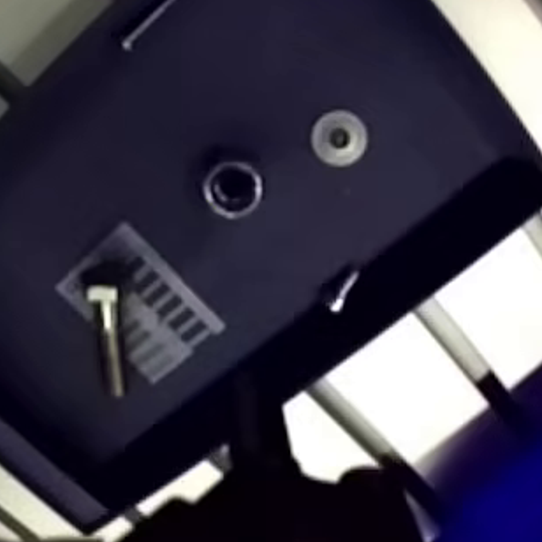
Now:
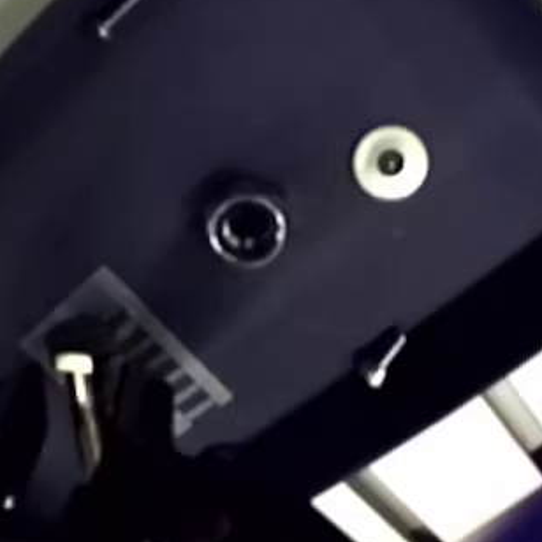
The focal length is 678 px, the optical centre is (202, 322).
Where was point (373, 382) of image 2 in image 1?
[334, 309]
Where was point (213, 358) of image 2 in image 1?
[209, 294]
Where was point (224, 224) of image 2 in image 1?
[215, 185]
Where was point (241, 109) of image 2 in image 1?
[227, 101]
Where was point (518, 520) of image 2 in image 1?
[467, 441]
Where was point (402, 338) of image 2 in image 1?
[355, 274]
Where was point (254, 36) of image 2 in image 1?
[235, 47]
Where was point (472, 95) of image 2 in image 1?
[398, 86]
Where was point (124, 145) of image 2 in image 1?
[140, 129]
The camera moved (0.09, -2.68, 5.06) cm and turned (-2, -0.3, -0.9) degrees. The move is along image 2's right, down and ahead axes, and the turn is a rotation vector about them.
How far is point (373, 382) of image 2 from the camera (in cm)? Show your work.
In image 1: (334, 309)
Lens distortion: small
Corrected for the turn = (334, 309) rotated by (2, 0.3, 0.9) degrees = (338, 287)
Disparity in y = 287 - 382 = -95 px
Pixels from centre = 287 - 322 = -35 px
Depth = (focal length × move down - pixels from centre × move ahead) / disparity = (678 × (-2.68) - (-35) × 5.06) / (-95) = (-1817.04 - (-177.1)) / (-95) = -1639.94 / (-95) = 17.3 cm
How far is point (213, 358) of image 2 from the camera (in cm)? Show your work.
In image 1: (209, 294)
Lens distortion: small
Corrected for the turn = (209, 294) rotated by (2, 0.3, 0.9) degrees = (213, 270)
Disparity in y = 270 - 358 = -88 px
Pixels from centre = 270 - 322 = -52 px
Depth = (focal length × move down - pixels from centre × move ahead) / disparity = (678 × (-2.68) - (-52) × 5.06) / (-88) = (-1817.04 - (-263.12)) / (-88) = -1553.92 / (-88) = 17.7 cm
